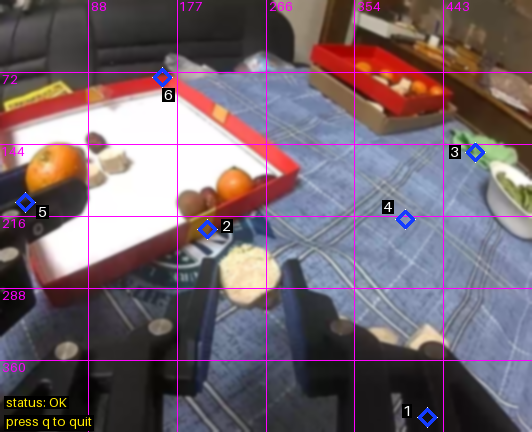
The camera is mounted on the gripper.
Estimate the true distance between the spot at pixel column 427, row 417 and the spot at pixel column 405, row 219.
about 12.1 inches
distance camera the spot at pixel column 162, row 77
about 16.1 inches
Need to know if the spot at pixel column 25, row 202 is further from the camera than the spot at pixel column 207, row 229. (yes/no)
no
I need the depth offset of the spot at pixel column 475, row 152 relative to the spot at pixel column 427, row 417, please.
about 17.8 inches
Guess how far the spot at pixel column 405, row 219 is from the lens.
about 13.0 inches
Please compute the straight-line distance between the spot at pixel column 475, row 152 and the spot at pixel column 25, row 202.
about 26.1 inches
